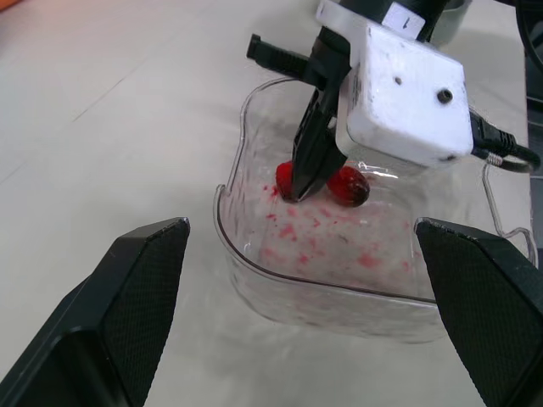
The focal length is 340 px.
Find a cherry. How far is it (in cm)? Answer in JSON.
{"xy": [348, 184], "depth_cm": 25.1}
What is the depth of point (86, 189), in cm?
25.0
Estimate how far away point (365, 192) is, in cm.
25.2
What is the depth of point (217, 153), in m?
0.276
